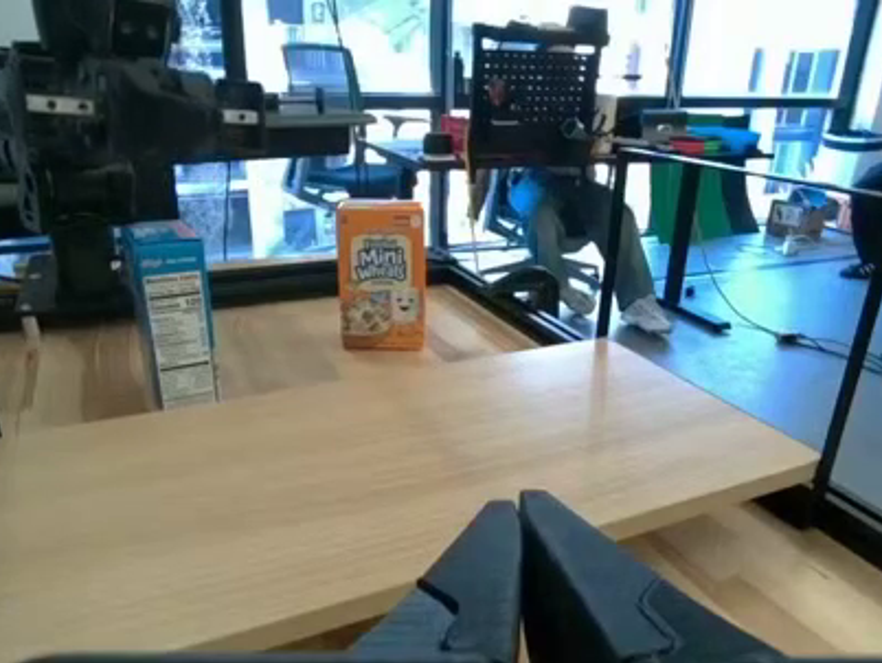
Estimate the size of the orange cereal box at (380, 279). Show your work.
Actual span ≈ 12.3 cm
Endpoints: (380, 203), (380, 347)
Span in the image = 347 - 203 = 144 px
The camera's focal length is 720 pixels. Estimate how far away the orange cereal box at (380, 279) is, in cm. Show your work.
Depth = focal length · actual span / span in the image = 720 · 12.3 / 144 = 61.5 cm
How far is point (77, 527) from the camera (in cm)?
31.1
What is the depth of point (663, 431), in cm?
40.3
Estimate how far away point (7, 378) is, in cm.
55.4
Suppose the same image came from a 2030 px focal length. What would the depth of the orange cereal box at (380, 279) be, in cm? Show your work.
Depth = focal length · actual span / span in the image = 2030 · 12.3 / 144 = 173.4 cm
